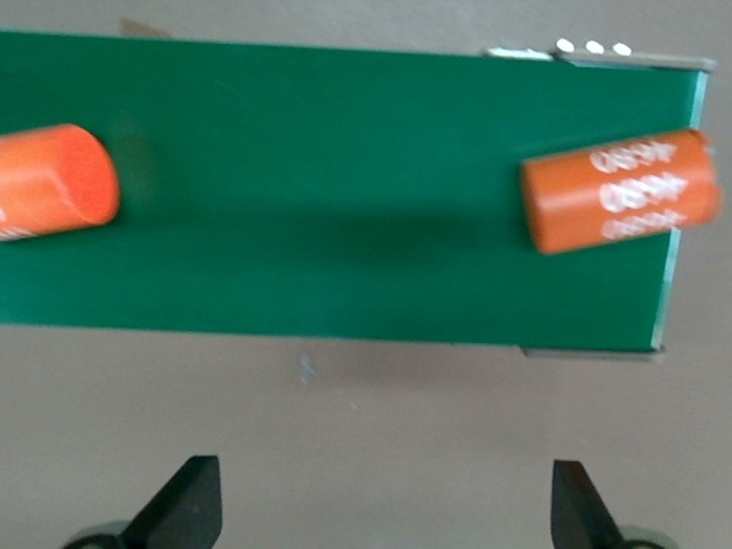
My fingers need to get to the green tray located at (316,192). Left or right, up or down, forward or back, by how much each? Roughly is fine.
2 inches left, 3 inches up and 5 inches forward.

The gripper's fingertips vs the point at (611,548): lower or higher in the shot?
Higher.

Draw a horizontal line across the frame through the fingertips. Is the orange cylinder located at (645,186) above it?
Yes.

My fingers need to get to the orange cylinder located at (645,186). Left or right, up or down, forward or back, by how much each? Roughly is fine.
4 inches right, 3 inches up and 4 inches forward.

